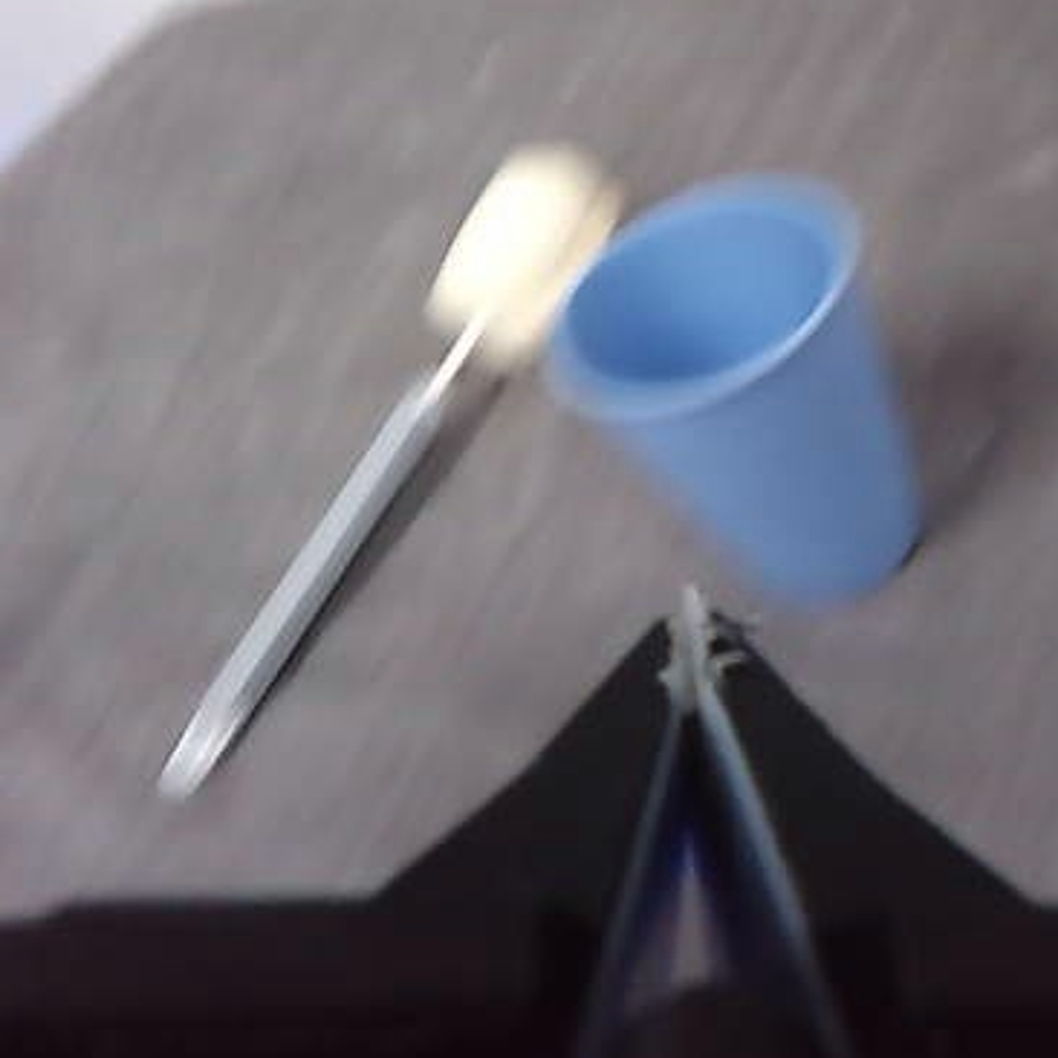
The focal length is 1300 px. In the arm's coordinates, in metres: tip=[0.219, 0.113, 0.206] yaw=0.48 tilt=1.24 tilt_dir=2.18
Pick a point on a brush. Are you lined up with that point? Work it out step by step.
Brush: pixel (385, 487)
Going straight down, the gripper lands: below the picture
Gap right in the picture ≈ -0.192 m
Gap up in the picture ≈ 0.260 m
Picture right, in the arm's axes = (cos(yaw), sin(yaw)) = (cos(0.48), sin(0.48)) = (0.887, 0.462)
Picture up, in the arm's axes = (-sin(yaw), cos(yaw)) = (-0.462, 0.887)
Move = gap right × picture right + gap up × picture up = -0.192 × (0.887, 0.462) + 0.260 × (-0.462, 0.887) = (-0.290, 0.142) m
Target = tip + move = (0.219, 0.113) + (-0.290, 0.142) = (-0.071, 0.255) m
Distance to move = √((-0.290)² + 0.142²) = 0.323 m
Lined up (within 0.02 m)? 0.323 ≥ 0.02, so no
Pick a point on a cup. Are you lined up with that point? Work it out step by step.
Cup: pixel (741, 380)
Going straight down, the gripper lands: below the picture
Gap right in the picture ≈ -0.020 m
Gap up in the picture ≈ 0.144 m
Picture right, in the arm's axes = (cos(yaw), sin(yaw)) = (cos(0.48), sin(0.48)) = (0.887, 0.462)
Picture up, in the arm's axes = (-sin(yaw), cos(yaw)) = (-0.462, 0.887)
Move = gap right × picture right + gap up × picture up = -0.020 × (0.887, 0.462) + 0.144 × (-0.462, 0.887) = (-0.084, 0.118) m
Target = tip + move = (0.219, 0.113) + (-0.084, 0.118) = (0.135, 0.231) m
Distance to move = √((-0.084)² + 0.118²) = 0.145 m
Lined up (within 0.02 m)? 0.145 ≥ 0.02, so no
